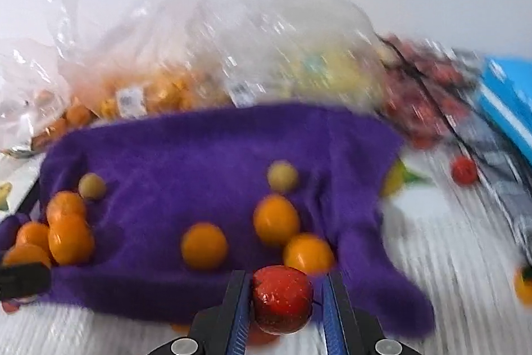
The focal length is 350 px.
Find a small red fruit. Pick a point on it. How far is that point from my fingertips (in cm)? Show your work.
Where the fingertips would meet: at (290, 289), depth ≈ 12.9 cm
Small red fruit: at (281, 289), depth ≈ 11.2 cm
Ahead = object depth − fingertip depth = 11.2 − 12.9 = -1.7 cm
Right of the fingertips ≈ -0.3 cm
Down from the fingertips ≈ -0.5 cm
Distance = √(ahead² + right² + down²) = √((-1.7)² + (-0.3)² + (-0.5)²) = 1.8 cm
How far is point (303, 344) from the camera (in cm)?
20.3
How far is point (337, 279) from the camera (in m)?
0.111
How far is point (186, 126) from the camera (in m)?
0.354
